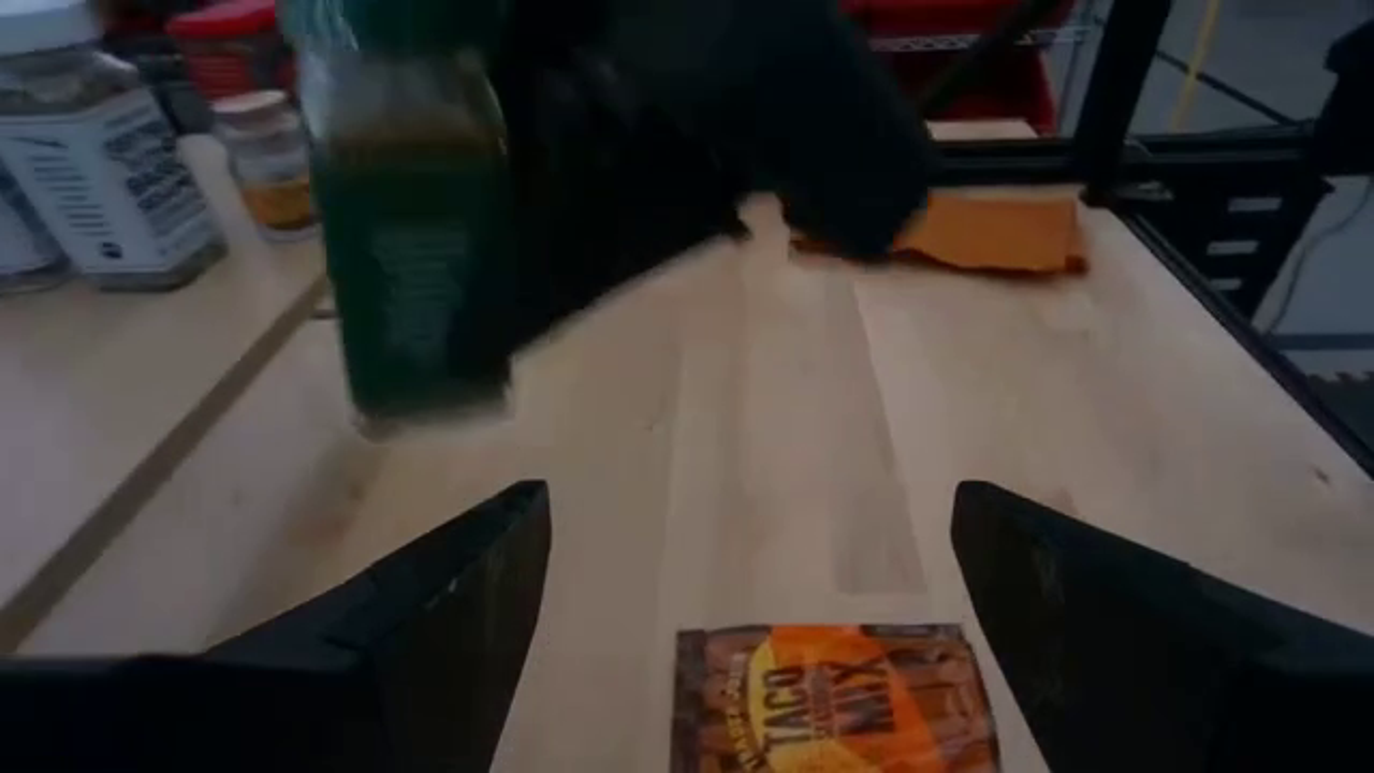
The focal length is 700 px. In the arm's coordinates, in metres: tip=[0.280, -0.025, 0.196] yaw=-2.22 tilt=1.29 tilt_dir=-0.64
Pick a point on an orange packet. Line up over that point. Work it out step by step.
Orange packet: pixel (834, 698)
Spot straight below the gripper: below the picture
Offset right in the picture ≈ 0.040 m
Offset up in the picture ≈ 0.074 m
Picture right, in the arm's axes = (cos(yaw), sin(yaw)) = (cos(-2.22), sin(-2.22)) = (-0.605, -0.797)
Picture up, in the arm's axes = (-sin(yaw), cos(yaw)) = (0.797, -0.605)
Move = offset right × picture right + offset up × picture up = 0.040 × (-0.605, -0.797) + 0.074 × (0.797, -0.605) = (0.035, -0.077) m
Target = tip + move = (0.280, -0.025) + (0.035, -0.077) = (0.315, -0.102) m
Distance to move = √(0.035² + (-0.077)²) = 0.085 m
Lined up before the move (within 0.02 m)? 0.085 ≥ 0.02, so no
